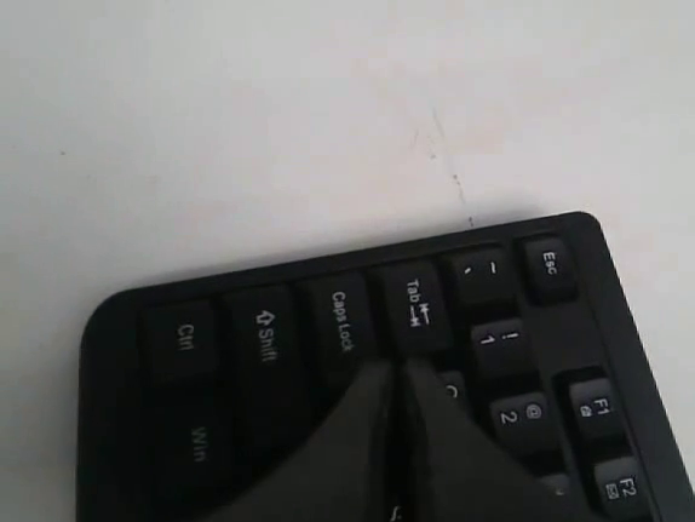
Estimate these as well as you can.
side-to-side offset of the keyboard at [211, 374] from fingertips
Use millimeters. Just the number. Count right as positive. Answer: -43
How far to go forward till I'm level with the keyboard at [211, 374] (millimeters)? Just the number. Answer: 25
